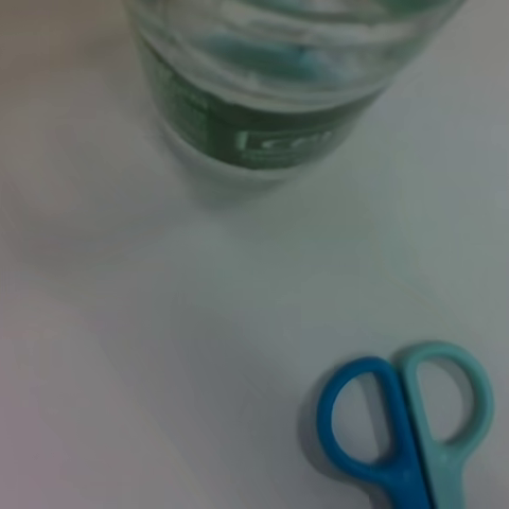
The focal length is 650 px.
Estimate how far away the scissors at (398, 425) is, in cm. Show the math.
Physical span ≈ 5.2 cm
Edge pixels: (316, 425), (489, 425)
Apparent span = 489 - 316 = 173 px
Distance = focal length × physical span / apparent span = 650 × 5.2 / 173 = 19.5 cm
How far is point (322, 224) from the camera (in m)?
0.194
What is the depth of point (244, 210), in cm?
19.2
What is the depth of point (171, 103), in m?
0.139
